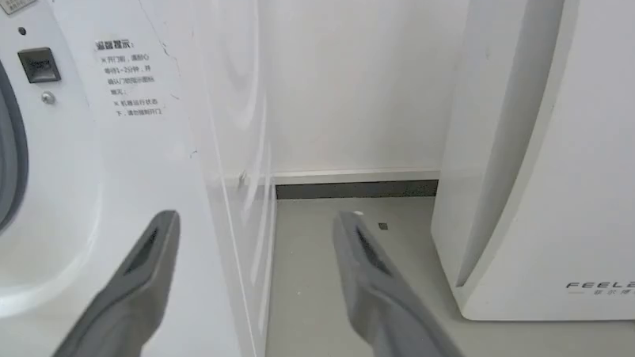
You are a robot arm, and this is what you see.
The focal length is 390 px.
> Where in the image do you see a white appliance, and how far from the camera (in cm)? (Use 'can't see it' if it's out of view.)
(601, 116), 42.0 centimetres
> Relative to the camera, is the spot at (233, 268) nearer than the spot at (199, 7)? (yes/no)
No.
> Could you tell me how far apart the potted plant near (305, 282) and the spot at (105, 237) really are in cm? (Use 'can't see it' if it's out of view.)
can't see it
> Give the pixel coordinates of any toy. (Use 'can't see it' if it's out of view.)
can't see it
